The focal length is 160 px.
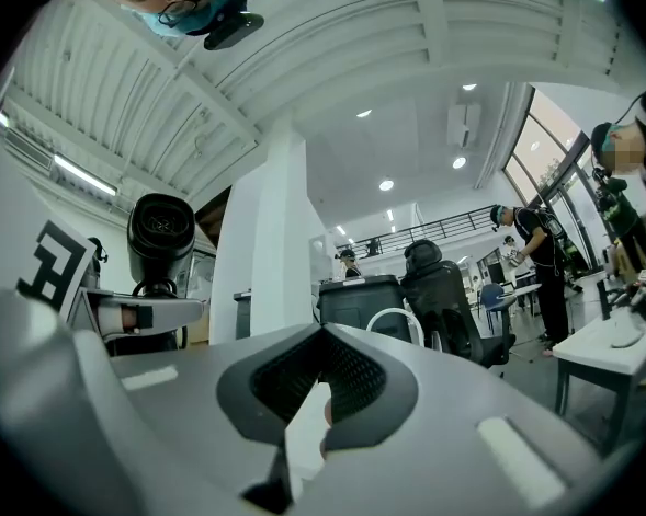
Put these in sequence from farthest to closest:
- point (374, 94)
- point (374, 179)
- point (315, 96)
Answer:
point (374, 179) → point (315, 96) → point (374, 94)

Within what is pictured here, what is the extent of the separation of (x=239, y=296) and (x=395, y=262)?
5.120m

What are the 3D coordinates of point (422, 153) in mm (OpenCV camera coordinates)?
(3208, -3287, 4258)

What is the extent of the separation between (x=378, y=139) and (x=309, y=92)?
387.8 centimetres

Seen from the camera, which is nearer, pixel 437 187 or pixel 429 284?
pixel 429 284

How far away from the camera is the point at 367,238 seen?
6.669 metres

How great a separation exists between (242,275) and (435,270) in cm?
151.0

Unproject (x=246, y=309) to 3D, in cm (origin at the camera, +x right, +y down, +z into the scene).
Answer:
(-60.0, 41.1, 122.4)

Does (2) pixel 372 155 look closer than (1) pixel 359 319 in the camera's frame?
No

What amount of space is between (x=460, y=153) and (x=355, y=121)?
147.85 inches

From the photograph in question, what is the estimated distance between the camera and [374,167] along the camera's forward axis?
4.853 m

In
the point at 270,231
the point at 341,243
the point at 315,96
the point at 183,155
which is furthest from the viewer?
the point at 341,243

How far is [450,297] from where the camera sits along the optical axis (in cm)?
76.2

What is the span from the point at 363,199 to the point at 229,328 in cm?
621.8

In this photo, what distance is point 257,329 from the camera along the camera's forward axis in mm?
724

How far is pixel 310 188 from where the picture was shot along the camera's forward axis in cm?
571.4

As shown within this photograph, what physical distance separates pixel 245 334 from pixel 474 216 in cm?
726.3

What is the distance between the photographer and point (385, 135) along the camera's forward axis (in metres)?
3.835

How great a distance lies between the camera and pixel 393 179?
5.260m

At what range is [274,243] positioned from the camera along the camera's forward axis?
0.815 meters

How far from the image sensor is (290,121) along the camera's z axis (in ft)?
3.886

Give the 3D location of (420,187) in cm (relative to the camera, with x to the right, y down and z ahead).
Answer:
(378.7, -267.0, 555.4)
